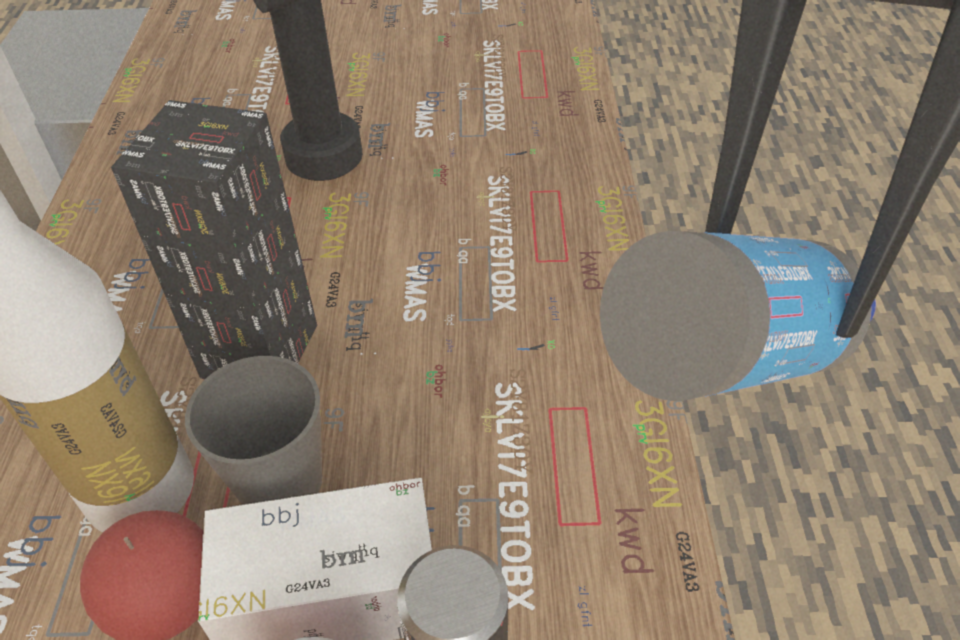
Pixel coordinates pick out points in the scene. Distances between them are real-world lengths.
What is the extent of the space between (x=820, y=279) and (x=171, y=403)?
19.54 inches

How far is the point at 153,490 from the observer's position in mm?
553

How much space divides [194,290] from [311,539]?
19.9 centimetres

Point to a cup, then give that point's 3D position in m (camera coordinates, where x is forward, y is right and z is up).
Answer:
[259, 425], at (0.594, -0.155, -0.074)

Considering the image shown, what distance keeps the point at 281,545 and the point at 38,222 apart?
167.9 cm

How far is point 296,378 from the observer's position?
0.560 metres

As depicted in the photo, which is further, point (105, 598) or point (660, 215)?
point (660, 215)

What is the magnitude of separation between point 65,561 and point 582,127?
24.18 inches

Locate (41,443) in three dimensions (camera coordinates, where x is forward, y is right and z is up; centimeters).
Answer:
(49.5, -25.6, -7.2)

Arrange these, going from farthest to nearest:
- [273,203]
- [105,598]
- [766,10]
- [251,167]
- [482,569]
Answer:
[273,203] → [251,167] → [105,598] → [482,569] → [766,10]

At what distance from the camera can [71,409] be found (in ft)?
1.547

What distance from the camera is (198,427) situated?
538mm

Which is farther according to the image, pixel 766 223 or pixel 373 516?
pixel 766 223

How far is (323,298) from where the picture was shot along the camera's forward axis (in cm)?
72.0

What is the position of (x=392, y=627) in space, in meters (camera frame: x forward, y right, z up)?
(0.507, -0.052, -0.184)

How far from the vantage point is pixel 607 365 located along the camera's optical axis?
664 mm

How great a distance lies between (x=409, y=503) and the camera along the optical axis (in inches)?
19.92

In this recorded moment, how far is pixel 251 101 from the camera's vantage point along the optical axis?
3.034 ft
